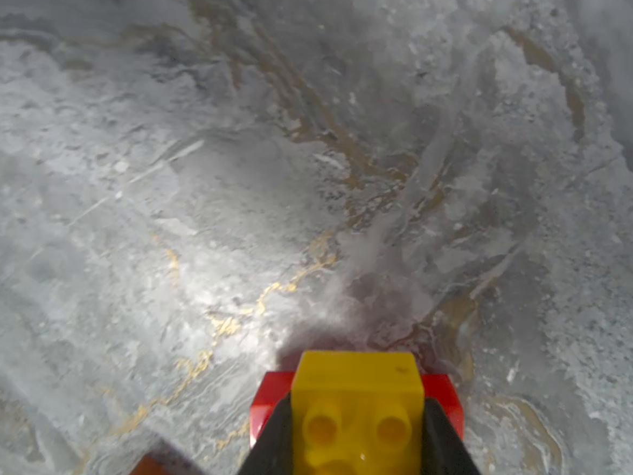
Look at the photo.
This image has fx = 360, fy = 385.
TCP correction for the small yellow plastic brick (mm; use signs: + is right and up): [-2, 15]
